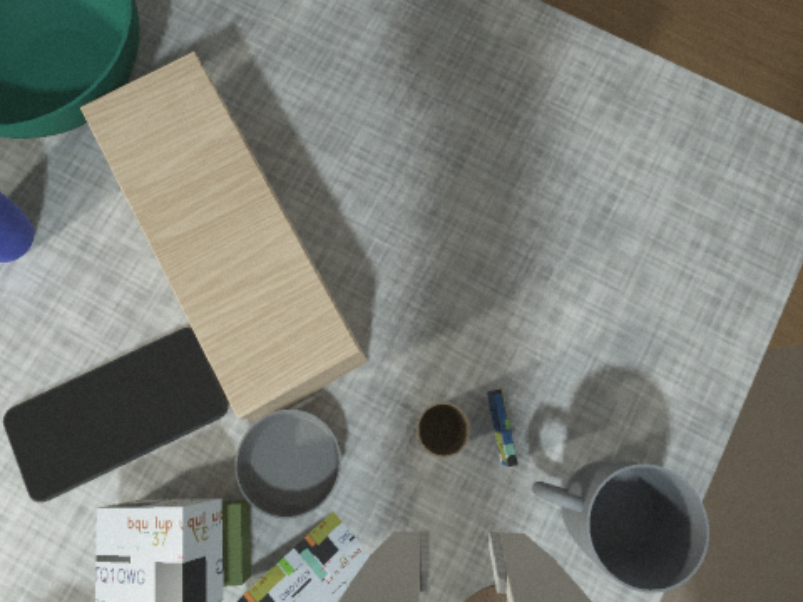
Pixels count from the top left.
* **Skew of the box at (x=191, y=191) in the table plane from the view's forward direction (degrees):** 25°
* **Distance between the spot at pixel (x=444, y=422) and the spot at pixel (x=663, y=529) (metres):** 0.18 m
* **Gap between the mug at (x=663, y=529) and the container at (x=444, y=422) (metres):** 0.06 m
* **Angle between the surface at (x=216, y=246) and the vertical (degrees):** 90°
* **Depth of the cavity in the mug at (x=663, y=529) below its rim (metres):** 0.08 m
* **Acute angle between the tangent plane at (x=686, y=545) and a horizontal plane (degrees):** 89°
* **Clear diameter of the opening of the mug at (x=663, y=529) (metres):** 0.07 m
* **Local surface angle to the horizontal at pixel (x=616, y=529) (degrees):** 0°
